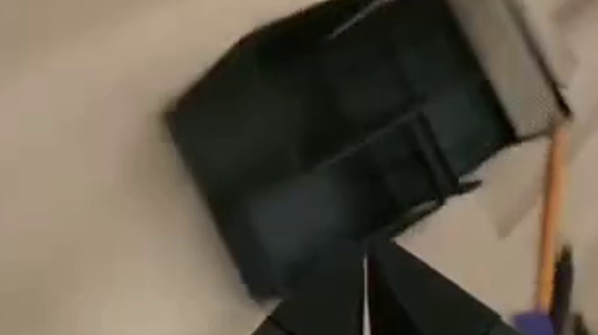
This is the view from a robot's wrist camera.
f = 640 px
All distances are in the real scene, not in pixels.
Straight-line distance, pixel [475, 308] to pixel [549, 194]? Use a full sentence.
The distance from pixel [475, 308] to pixel [549, 194] is 358 mm.
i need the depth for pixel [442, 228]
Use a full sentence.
Relative to the camera, pixel [442, 228] sits at a depth of 365 mm.
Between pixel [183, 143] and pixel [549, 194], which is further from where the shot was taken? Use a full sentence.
Of pixel [549, 194] and pixel [183, 143], the one farther from the camera is pixel [549, 194].
